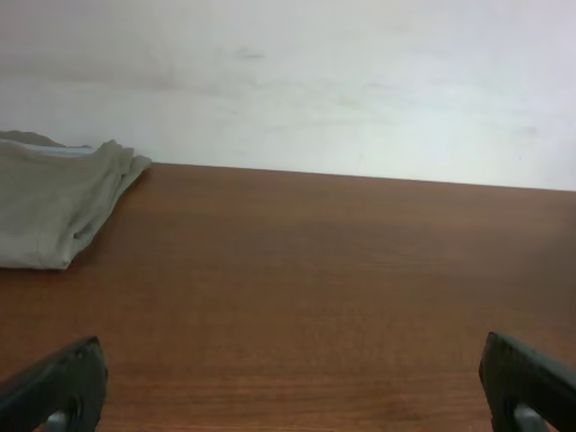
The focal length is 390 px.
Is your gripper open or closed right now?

My gripper is open, with its two fingers wide apart.

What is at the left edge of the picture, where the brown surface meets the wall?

A piece of greyish-beige fabric

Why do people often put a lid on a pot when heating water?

The lid keeps the heat in, so the water boils sooner.

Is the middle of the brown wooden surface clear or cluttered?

Clear

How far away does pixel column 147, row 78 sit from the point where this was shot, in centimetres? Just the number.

56.3

